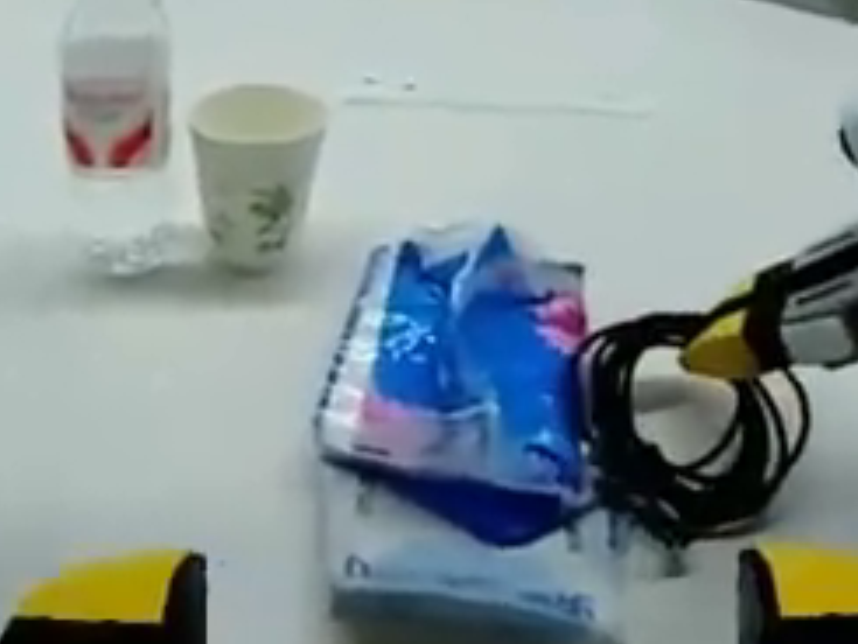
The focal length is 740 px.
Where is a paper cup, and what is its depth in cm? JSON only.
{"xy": [253, 169], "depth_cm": 33.4}
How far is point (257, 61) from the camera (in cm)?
60.8
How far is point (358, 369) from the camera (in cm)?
29.8
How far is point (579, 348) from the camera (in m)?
0.35
